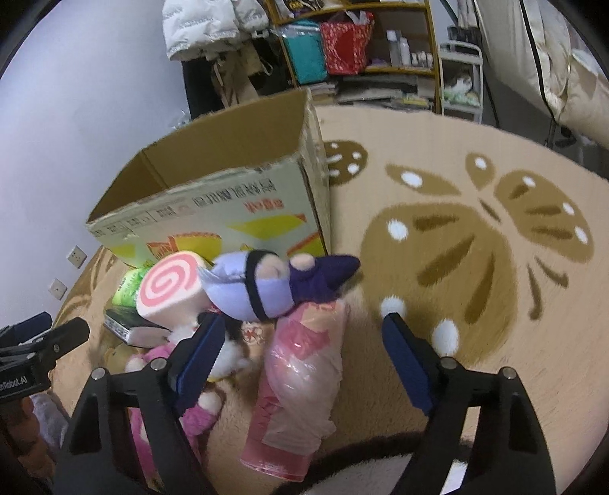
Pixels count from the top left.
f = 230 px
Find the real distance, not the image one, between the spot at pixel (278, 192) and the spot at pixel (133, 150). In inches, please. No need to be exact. 49 in
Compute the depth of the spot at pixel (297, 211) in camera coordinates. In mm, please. 149 mm
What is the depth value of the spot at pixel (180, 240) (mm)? 179 mm
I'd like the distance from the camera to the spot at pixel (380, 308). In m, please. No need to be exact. 0.17 m
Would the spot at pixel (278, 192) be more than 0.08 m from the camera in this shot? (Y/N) Y
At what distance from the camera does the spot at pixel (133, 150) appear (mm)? 885 mm
